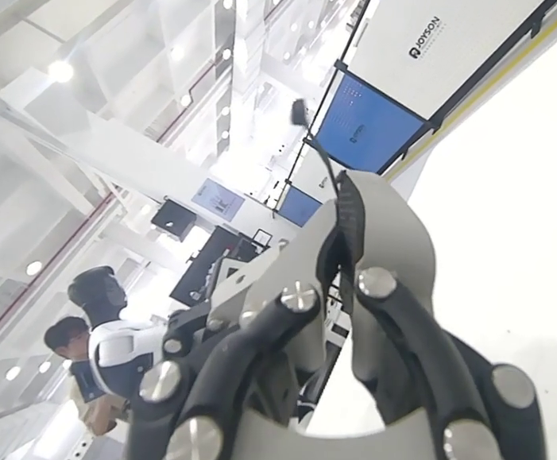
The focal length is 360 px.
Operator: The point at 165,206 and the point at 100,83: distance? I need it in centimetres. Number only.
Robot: 156.4
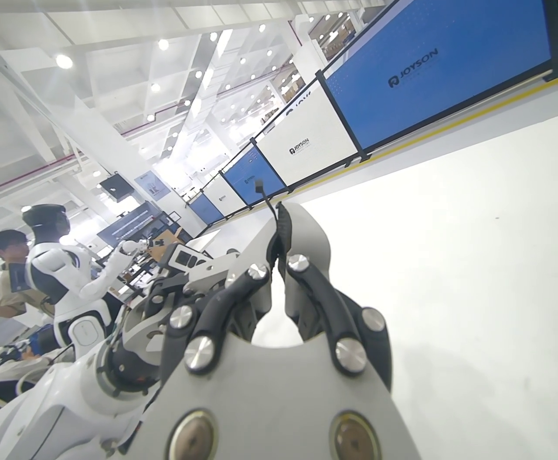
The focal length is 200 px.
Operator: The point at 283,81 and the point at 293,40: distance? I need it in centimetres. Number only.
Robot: 100.1
